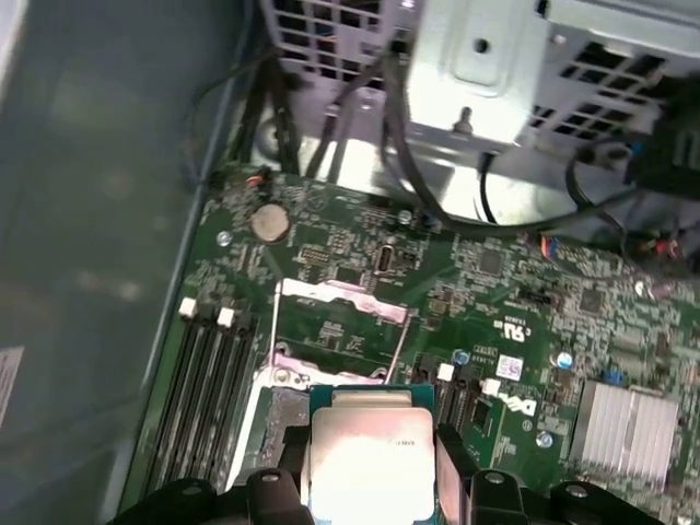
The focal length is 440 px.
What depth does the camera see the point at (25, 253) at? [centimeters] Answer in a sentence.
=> The point at (25, 253) has a depth from the camera of 12.4 centimeters.
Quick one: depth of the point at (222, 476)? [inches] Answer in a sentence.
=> The point at (222, 476) has a depth from the camera of 9.0 inches.
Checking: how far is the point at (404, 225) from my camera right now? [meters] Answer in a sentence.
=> The camera sees the point at (404, 225) at a depth of 0.241 meters.
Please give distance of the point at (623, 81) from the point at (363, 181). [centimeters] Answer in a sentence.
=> The vector from the point at (623, 81) to the point at (363, 181) has a length of 13.6 centimeters.
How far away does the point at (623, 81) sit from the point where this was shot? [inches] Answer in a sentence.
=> Measured from the camera, the point at (623, 81) is 7.5 inches away.
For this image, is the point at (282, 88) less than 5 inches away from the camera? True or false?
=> false
